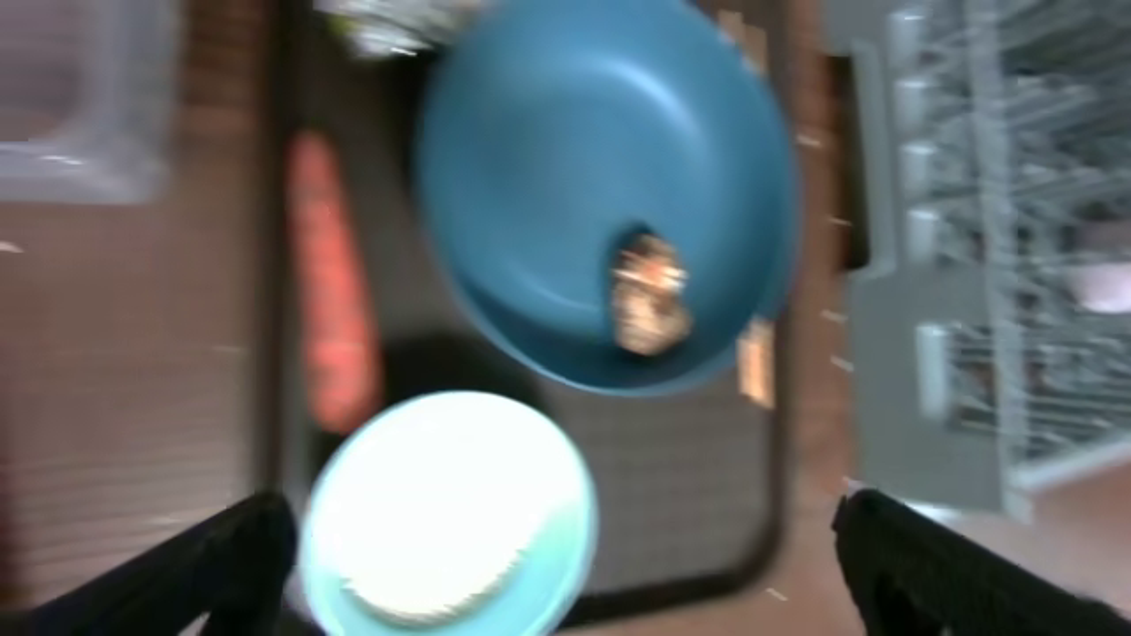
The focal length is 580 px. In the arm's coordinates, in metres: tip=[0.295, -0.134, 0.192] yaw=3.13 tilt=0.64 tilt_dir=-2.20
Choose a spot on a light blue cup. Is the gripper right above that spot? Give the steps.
Light blue cup: pixel (527, 606)
Where the gripper would land: (416, 416)
Offset right in the picture ≈ 0.054 m
Offset up in the picture ≈ -0.091 m
Picture right, in the arm's axes = (cos(yaw), sin(yaw)) = (cos(3.13), sin(3.13)) = (-1.000, 0.012)
Picture up, in the arm's axes = (-sin(yaw), cos(yaw)) = (-0.012, -1.000)
Move = offset right · picture right + offset up · picture up = 0.054 · (-1.000, 0.012) + (-0.091) · (-0.012, -1.000) = (-0.053, 0.092) m
Target = tip + move = (0.295, -0.134) + (-0.053, 0.092) = (0.242, -0.042) m
Length of the move = √((-0.053)² + 0.092²) = 0.106 m
Lined up (within 0.02 m)? 0.106 ≥ 0.02, so no
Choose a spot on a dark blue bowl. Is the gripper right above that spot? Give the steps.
Dark blue bowl: pixel (603, 129)
Where the gripper would land: (416, 416)
Offset right in the picture ≈ 0.104 m
Offset up in the picture ≈ 0.152 m
Picture right, in the arm's axes = (cos(yaw), sin(yaw)) = (cos(3.13), sin(3.13)) = (-1.000, 0.012)
Picture up, in the arm's axes = (-sin(yaw), cos(yaw)) = (-0.012, -1.000)
Move = offset right · picture right + offset up · picture up = 0.104 · (-1.000, 0.012) + 0.152 · (-0.012, -1.000) = (-0.106, -0.151) m
Target = tip + move = (0.295, -0.134) + (-0.106, -0.151) = (0.189, -0.285) m
Length of the move = √((-0.106)² + (-0.151)²) = 0.184 m
Lined up (within 0.02 m)? 0.184 ≥ 0.02, so no
